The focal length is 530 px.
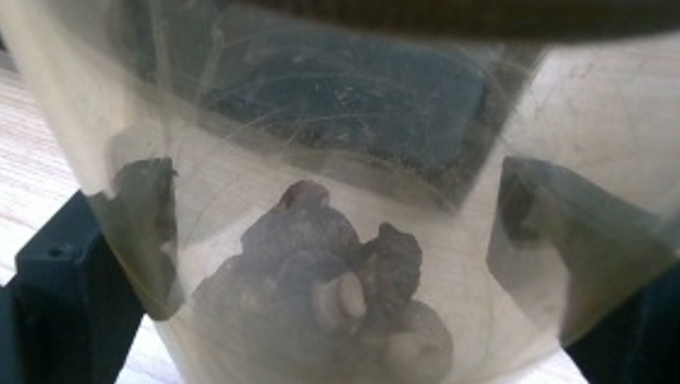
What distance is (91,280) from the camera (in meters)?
0.068

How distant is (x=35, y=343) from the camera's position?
0.065 m

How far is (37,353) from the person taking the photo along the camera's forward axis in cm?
6.6

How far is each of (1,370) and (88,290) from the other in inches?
0.65

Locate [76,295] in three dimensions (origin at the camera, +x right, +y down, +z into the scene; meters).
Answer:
(-0.034, 0.014, 0.067)

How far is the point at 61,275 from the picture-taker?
66mm

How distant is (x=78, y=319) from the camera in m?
0.068

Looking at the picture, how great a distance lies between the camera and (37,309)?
0.067m

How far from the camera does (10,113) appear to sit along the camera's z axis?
0.194 m

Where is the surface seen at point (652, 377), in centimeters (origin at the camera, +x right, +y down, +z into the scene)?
(4.2, 2.5, 7.7)

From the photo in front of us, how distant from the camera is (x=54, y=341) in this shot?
2.68 inches

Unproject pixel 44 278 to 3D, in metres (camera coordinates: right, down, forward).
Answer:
(-0.038, 0.011, 0.066)

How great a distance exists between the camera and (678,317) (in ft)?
0.248
